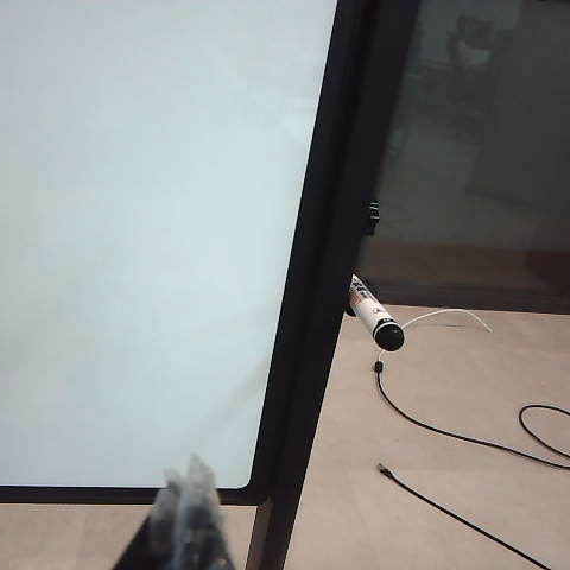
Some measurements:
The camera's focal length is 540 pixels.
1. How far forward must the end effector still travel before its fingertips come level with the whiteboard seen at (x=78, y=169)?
Roughly 8.3 inches
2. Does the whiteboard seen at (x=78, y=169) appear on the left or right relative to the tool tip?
Left
